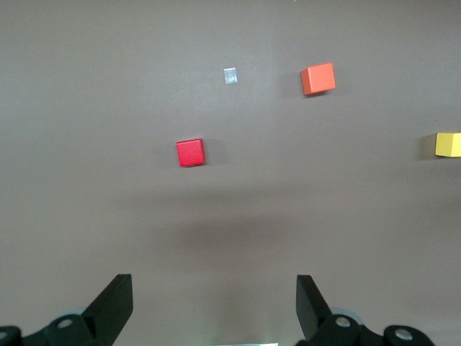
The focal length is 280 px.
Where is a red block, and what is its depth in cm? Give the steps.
Location: (191, 153)
Edges: (178, 155), (204, 150)
Apparent size = √((204 − 178)² + (155 − 150)²) = 26 px
Actual size ≈ 5.2 cm
Distance from the camera = focal length × actual size ÷ apparent size = 280 × 5.2 ÷ 26 = 56.0 cm
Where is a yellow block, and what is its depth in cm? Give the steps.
Location: (449, 142)
Edges: (448, 132), (448, 156)
Apparent size = 156 − 132 = 24 px
Actual size ≈ 5.2 cm
Distance from the camera = focal length × actual size ÷ apparent size = 280 × 5.2 ÷ 24 = 60.7 cm
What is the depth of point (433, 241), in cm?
66.4
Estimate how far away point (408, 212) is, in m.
0.649
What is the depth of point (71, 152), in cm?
59.3
